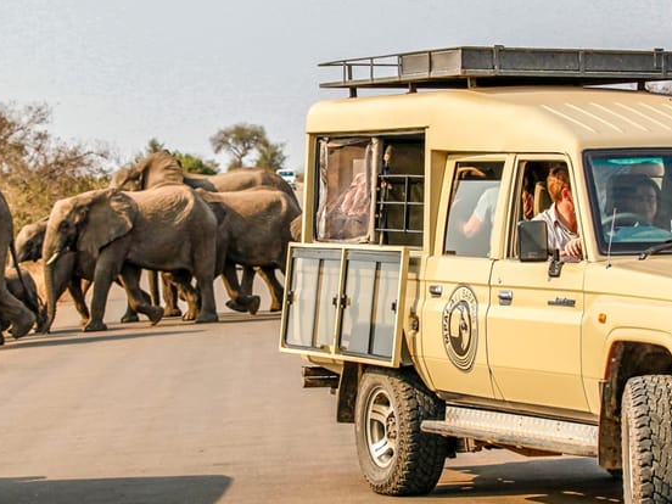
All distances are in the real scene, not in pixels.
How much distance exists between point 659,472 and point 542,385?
4.43 feet

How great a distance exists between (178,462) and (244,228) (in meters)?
25.0

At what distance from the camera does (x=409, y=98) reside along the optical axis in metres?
12.7

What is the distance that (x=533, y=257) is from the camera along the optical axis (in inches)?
433

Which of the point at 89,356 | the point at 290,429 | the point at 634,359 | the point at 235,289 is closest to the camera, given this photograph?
the point at 634,359

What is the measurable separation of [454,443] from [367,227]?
5.32ft

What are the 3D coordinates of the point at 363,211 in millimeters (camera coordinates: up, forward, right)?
(282, 13196, 189)

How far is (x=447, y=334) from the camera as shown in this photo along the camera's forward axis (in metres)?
11.9

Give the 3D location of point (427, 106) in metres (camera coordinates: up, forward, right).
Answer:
(0.95, 12.43, 0.60)

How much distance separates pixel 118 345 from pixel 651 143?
58.9ft

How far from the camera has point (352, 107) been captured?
13.3 meters

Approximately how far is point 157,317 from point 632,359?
2474 cm

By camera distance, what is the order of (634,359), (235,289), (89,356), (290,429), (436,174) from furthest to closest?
(235,289) > (89,356) > (290,429) > (436,174) > (634,359)

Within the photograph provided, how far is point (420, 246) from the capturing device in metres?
12.7

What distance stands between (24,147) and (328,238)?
44612 mm

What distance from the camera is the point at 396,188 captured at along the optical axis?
13.0m

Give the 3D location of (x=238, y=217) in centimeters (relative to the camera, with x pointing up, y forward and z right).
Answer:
(72, 3943, -202)

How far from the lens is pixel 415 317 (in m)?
12.3

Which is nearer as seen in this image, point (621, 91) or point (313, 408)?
point (621, 91)

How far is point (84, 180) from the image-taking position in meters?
56.7

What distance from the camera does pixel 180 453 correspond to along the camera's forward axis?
1497cm

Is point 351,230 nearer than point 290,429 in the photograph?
Yes
